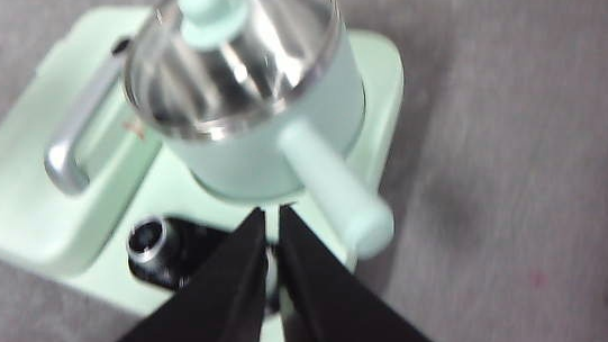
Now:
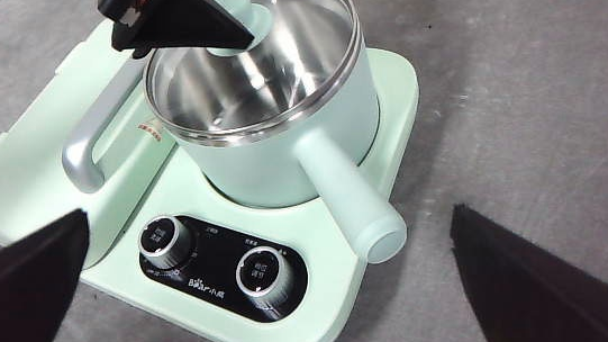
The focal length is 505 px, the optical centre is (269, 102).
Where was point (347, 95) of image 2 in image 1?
[331, 82]
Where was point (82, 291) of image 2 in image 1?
[73, 298]
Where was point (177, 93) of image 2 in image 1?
[158, 89]
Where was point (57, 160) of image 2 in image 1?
[40, 164]
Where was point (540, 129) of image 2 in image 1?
[527, 107]
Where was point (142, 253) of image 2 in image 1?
[130, 257]
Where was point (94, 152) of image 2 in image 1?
[77, 154]
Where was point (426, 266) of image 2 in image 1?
[418, 251]
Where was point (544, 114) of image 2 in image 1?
[531, 91]
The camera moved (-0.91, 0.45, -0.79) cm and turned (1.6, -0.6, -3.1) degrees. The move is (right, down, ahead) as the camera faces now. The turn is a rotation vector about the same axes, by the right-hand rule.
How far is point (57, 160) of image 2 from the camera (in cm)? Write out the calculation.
Same point in image 1: (40, 164)
Lens distortion: small
Without the rotation = (40, 164) rotated by (-1.6, 0.6, 3.1) degrees = (42, 166)
Parallax in x = 42 - 57 = -15 px
Pixels from centre = 42 - 269 = -227 px
Depth = (focal length * move right - pixels from centre * move ahead) / parallax = (505 * (-0.91) - (-227) * (-0.79)) / (-15) = (-459.55 - 179.33) / (-15) = -638.88 / (-15) = 42.6 cm
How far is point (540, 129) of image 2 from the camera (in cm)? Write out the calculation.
Same point in image 1: (527, 107)
Lens distortion: small
Without the rotation = (527, 107) rotated by (-1.6, 0.6, 3.1) degrees = (533, 135)
Parallax in x = 533 - 540 = -7 px, too small to triangulate
Depth ≈ 39.7 cm
